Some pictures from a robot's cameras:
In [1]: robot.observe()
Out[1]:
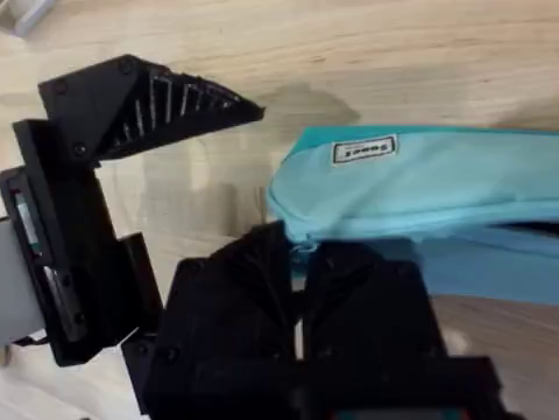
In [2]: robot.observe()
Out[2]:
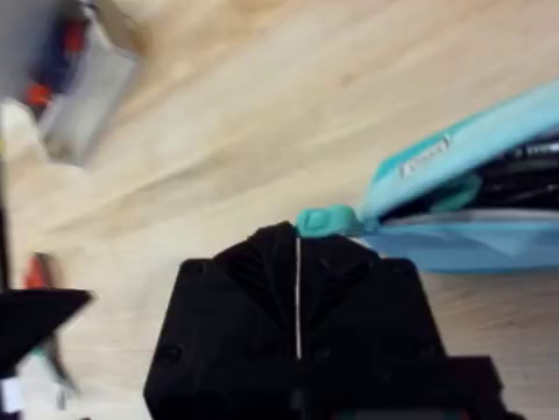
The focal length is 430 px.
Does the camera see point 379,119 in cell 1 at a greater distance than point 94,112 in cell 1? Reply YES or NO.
YES
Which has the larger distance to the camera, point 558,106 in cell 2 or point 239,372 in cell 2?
point 558,106 in cell 2
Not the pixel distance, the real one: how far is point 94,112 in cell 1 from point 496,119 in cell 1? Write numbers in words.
twenty-three centimetres
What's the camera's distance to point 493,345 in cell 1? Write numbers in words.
twenty-seven centimetres
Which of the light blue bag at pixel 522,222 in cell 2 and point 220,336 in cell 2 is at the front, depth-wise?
point 220,336 in cell 2
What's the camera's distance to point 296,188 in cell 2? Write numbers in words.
thirty-five centimetres
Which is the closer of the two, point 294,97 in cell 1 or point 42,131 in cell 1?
point 42,131 in cell 1
